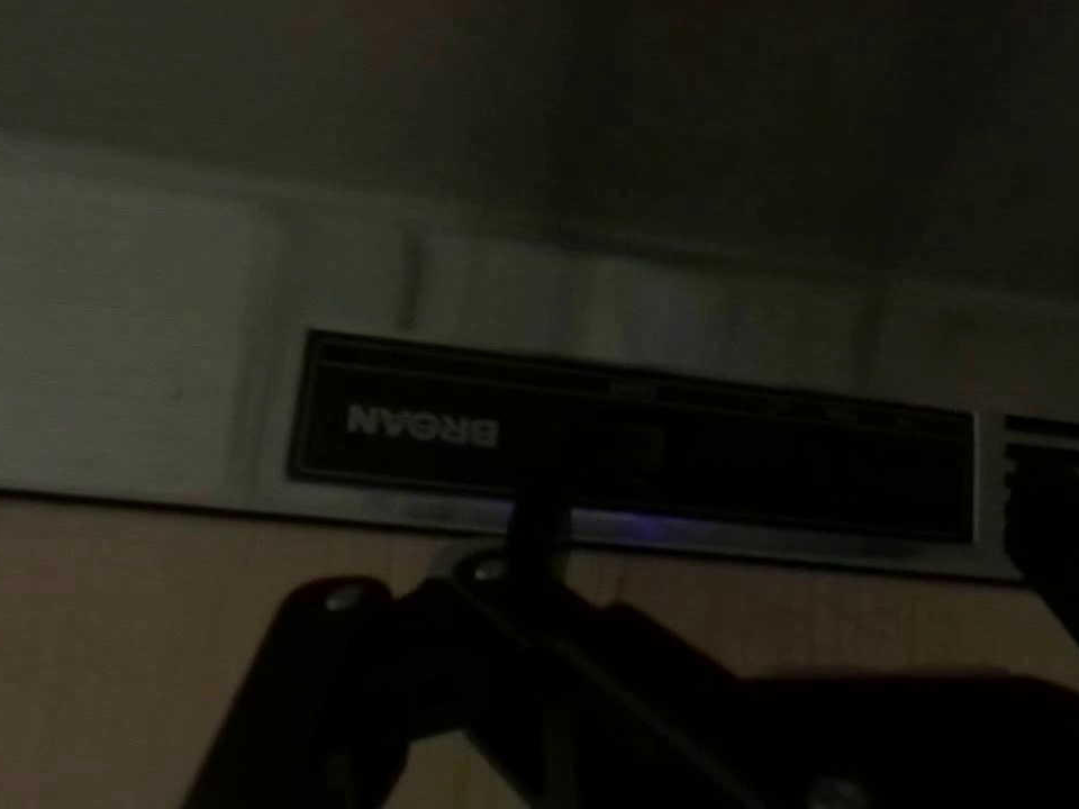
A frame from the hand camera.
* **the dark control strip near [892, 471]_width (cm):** 3.0
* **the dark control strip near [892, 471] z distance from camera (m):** 0.181
